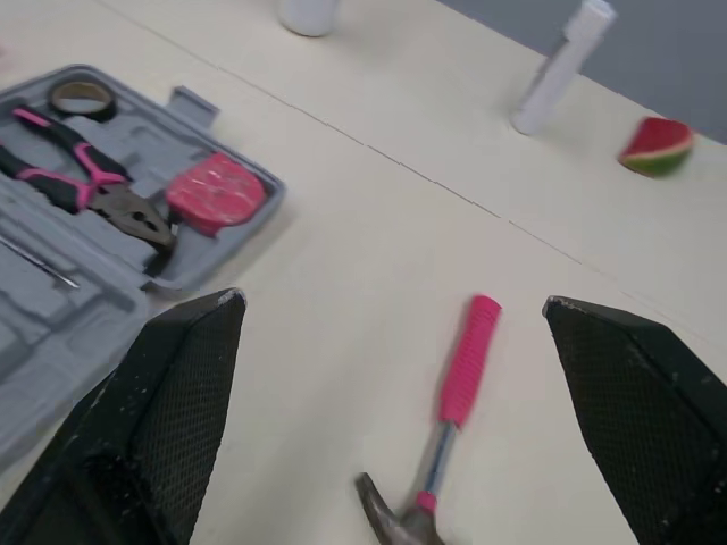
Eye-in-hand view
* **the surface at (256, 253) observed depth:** 29.8 cm
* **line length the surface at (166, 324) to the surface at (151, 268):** 20.6 cm
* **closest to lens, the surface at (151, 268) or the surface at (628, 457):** the surface at (628, 457)
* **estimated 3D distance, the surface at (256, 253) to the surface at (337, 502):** 16.0 cm
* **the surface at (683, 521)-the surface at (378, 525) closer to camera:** the surface at (683, 521)
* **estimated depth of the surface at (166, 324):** 7.3 cm
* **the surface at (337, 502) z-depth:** 22.6 cm
